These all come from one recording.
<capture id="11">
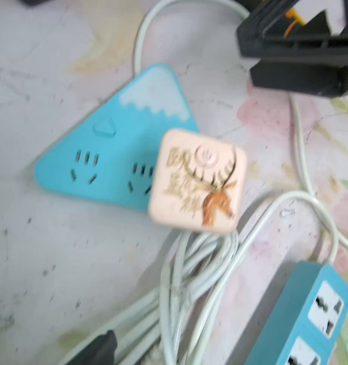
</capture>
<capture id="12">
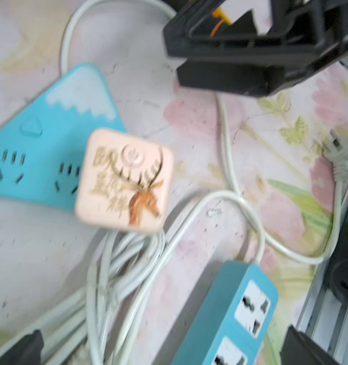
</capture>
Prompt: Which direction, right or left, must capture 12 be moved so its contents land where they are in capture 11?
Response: Right

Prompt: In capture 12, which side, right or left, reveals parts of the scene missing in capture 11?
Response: Right

